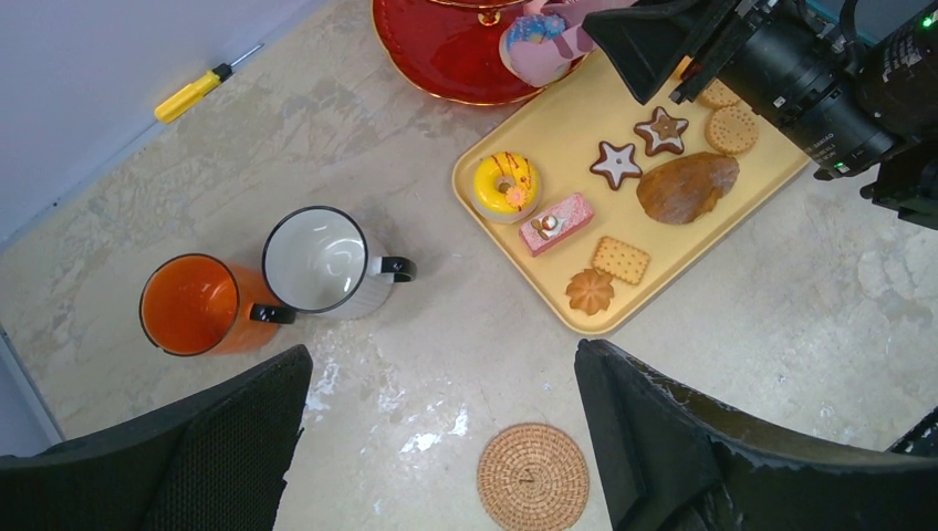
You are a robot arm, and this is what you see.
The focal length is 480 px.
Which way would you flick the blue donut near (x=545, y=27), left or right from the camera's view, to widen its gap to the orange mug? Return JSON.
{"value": "right"}
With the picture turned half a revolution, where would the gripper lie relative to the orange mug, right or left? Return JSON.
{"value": "left"}
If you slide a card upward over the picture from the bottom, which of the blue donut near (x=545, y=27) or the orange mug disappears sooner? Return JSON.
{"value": "the orange mug"}
